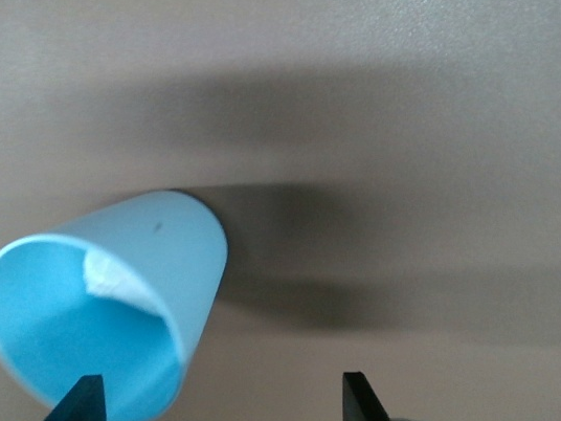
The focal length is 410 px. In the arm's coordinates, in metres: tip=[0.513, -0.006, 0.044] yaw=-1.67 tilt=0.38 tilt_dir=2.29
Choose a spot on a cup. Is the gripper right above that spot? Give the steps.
Cup: pixel (106, 294)
Where the gripper would land: (256, 307)
Error right in the picture ≈ -0.068 m
Error up in the picture ≈ 0.015 m
Picture right, in the arm's axes = (cos(yaw), sin(yaw)) = (cos(-1.67), sin(-1.67)) = (-0.099, -0.995)
Picture up, in the arm's axes = (-sin(yaw), cos(yaw)) = (0.995, -0.099)
Move = error right × picture right + error up × picture up = -0.068 × (-0.099, -0.995) + 0.015 × (0.995, -0.099) = (0.022, 0.066) m
New position = tip + move = (0.513, -0.006) + (0.022, 0.066) = (0.535, 0.060) m
Distance to move = √(0.022² + 0.066²) = 0.070 m
Lined up (within 0.02 m)? 0.070 ≥ 0.02, so no
